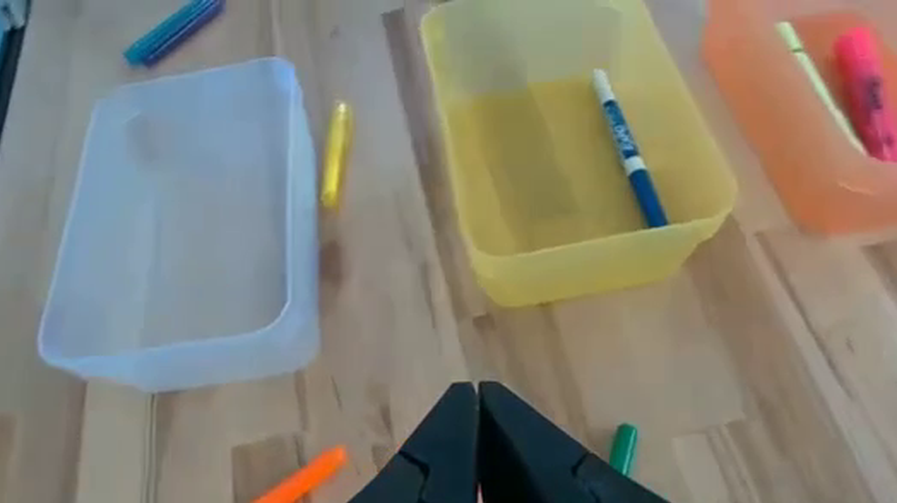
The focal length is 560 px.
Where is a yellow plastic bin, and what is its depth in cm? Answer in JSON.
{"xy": [529, 257], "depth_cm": 24.9}
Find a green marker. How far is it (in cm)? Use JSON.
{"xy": [625, 443], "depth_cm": 26.2}
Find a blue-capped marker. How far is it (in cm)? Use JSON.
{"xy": [620, 130], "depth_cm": 34.0}
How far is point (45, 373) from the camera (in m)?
0.333
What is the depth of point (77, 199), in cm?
30.5
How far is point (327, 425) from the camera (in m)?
0.295
